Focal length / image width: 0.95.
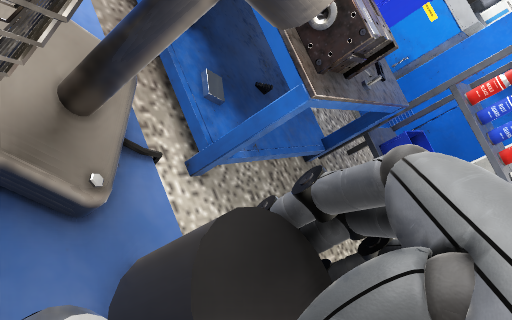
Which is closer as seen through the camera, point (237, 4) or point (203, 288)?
point (203, 288)

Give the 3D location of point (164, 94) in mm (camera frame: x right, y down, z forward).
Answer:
(-340, -244, 1808)

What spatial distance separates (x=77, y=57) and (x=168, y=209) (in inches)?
7.18

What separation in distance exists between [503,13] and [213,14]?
2126mm

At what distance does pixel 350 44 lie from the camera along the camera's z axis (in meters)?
1.424

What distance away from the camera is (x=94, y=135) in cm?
45.3

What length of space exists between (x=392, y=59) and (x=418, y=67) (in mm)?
223

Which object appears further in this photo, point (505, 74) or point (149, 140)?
point (505, 74)

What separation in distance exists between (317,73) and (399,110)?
0.788 metres

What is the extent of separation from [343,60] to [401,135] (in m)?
0.979

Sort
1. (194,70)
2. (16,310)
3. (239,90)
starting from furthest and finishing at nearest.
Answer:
(239,90), (194,70), (16,310)

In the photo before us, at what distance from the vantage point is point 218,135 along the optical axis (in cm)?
171.7

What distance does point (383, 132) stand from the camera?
100.21 inches

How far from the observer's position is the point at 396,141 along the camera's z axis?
234.4 centimetres

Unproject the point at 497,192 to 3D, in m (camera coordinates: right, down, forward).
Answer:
(0.043, 0.006, 0.087)

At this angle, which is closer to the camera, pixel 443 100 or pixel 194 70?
pixel 194 70

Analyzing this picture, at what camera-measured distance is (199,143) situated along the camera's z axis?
1670 mm

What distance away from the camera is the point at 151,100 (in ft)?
5.696

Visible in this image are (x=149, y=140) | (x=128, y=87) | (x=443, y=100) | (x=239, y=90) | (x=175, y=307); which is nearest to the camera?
(x=175, y=307)

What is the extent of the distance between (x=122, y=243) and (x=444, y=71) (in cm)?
274.8

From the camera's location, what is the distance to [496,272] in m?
0.070

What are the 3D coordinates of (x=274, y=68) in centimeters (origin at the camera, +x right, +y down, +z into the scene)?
(8.8, -43.5, 231.1)

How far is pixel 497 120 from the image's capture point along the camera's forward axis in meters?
2.705
